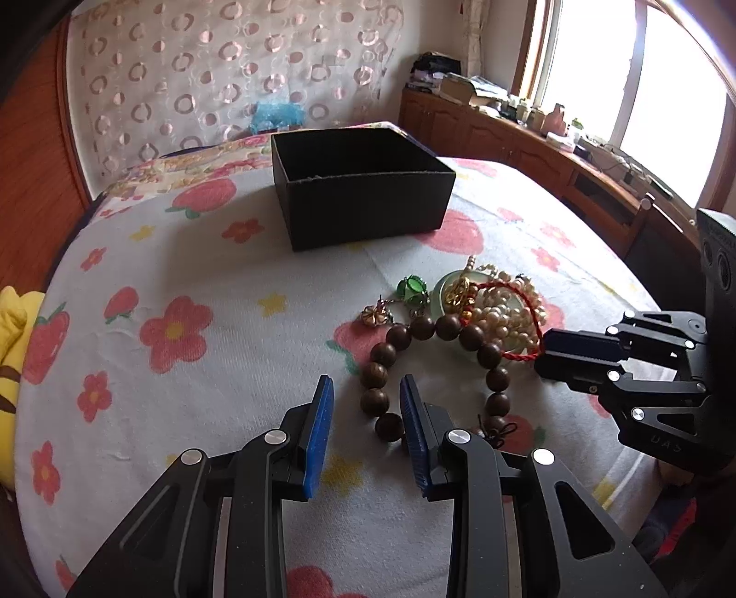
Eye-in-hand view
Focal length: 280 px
Does the spot at pixel column 180, row 381 fall at a range of less than 12 inches from the camera? yes
Is the camera closer to the spot at pixel column 554, row 203 than to the spot at pixel column 168, row 202? no
what is distance of the spot at pixel column 374, row 206 to the camera 7.5 inches
What's the distance from my viewpoint to the spot at pixel column 423, row 152? 8.6 inches
